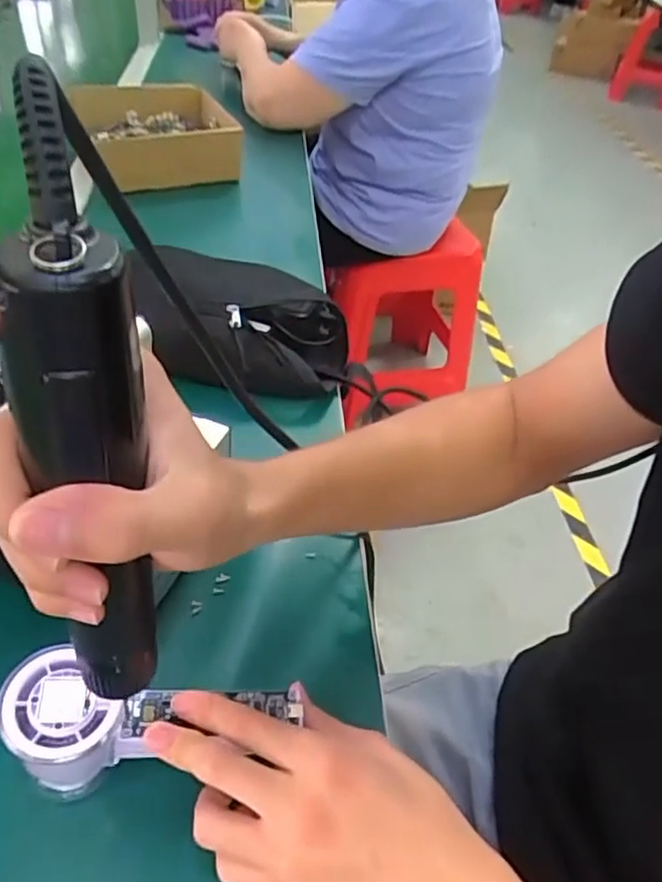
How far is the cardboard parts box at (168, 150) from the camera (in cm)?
93.2
